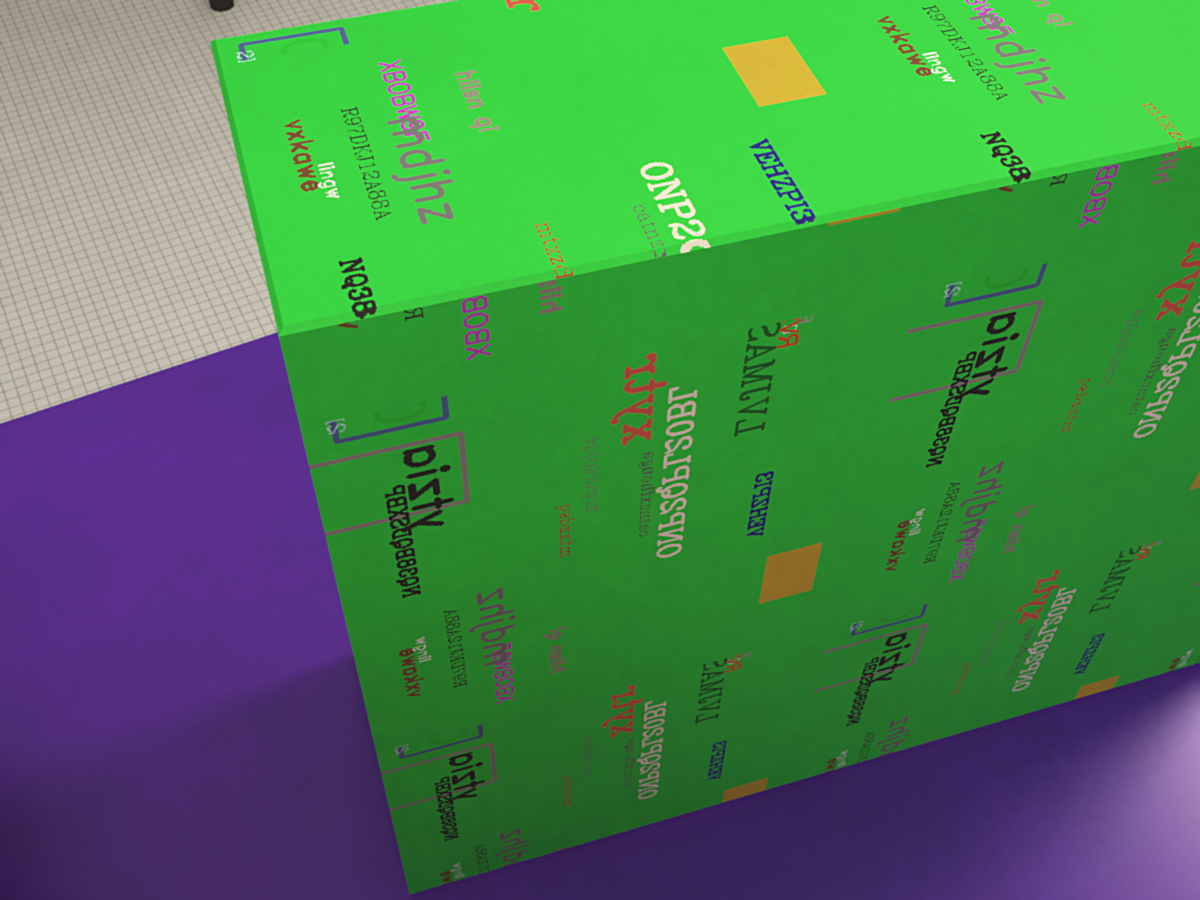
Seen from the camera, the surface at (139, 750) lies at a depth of 30.8cm.
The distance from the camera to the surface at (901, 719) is 29.7cm.
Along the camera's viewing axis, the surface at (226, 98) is 18.9cm out.
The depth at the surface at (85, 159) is 143.2cm.
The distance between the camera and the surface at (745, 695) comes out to 26.6cm.
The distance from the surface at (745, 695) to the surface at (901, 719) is 4.9cm.
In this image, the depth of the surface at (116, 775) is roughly 30.5cm.
